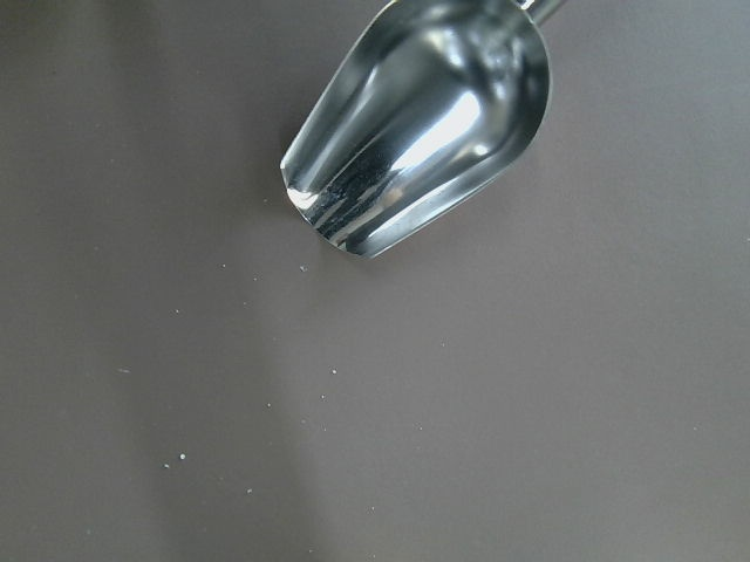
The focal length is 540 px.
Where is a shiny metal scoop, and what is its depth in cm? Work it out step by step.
Location: (430, 105)
Opposite edges: (347, 56), (509, 163)
Size in pixels = √((509 - 347)² + (163 - 56)²) = 194 px
Real size ≈ 9.6 cm
Distance = focal length · real size / size in pixels = 540 · 9.6 / 194 = 26.7 cm
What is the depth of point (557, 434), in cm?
31.9
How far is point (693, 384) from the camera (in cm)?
31.7
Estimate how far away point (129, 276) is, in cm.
30.4
